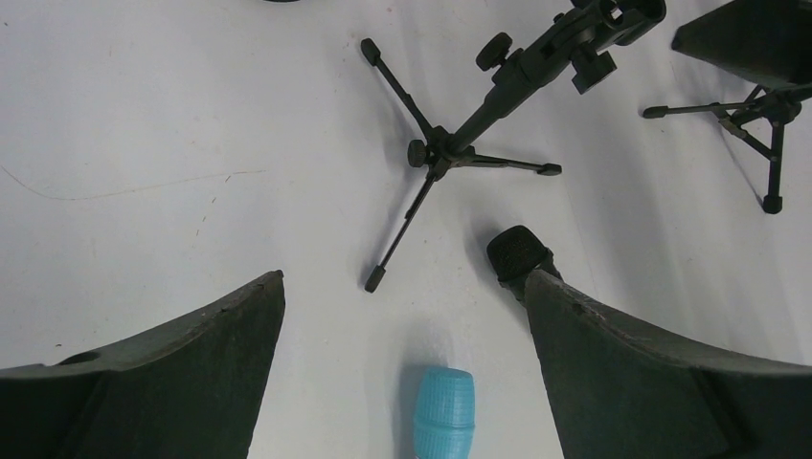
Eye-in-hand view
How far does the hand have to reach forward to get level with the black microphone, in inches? 4.4
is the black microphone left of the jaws no
